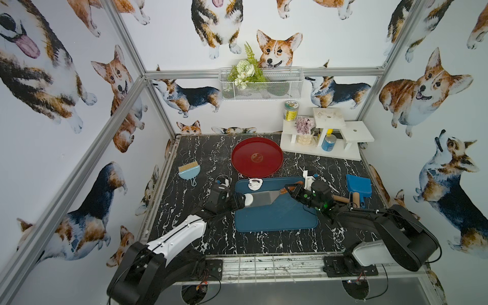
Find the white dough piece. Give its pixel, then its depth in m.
(254, 184), 0.986 m
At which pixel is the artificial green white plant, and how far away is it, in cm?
(245, 71), 80.7 cm
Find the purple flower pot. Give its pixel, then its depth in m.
(305, 126), 0.967 m
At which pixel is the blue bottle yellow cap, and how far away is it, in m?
(329, 142), 1.078 m
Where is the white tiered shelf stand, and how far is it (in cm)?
(327, 133), 108.7 cm
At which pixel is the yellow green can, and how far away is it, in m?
(291, 108), 1.031 m
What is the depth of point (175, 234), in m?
0.509
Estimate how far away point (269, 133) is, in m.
1.269
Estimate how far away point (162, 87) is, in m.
1.010
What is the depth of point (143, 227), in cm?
91.2
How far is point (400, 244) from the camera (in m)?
0.439
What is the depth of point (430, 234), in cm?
45.4
